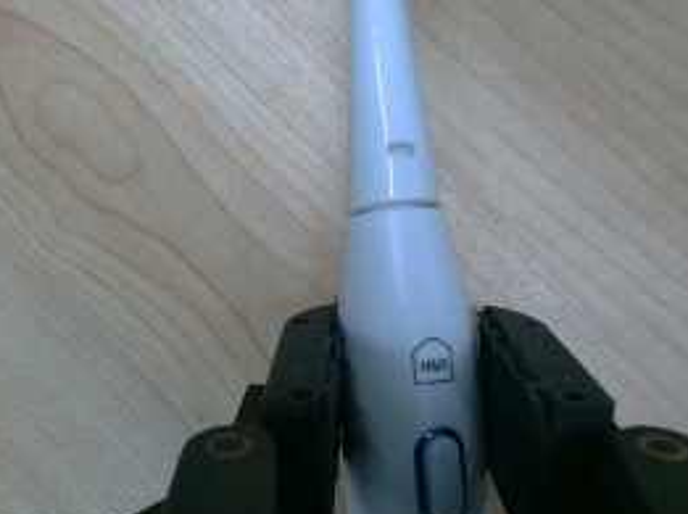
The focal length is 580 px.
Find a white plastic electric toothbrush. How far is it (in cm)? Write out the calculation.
Pixel: (401, 328)
Edge pixels: (342, 322), (470, 313)
Apparent span = √((470 − 342)² + (322 − 313)²) = 128 px
True span ≈ 2.0 cm
Depth = focal length × true span ÷ apparent span = 580 × 2.0 ÷ 128 = 9.1 cm
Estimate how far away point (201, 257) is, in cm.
11.1
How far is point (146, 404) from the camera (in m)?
0.112
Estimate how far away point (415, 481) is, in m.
0.082
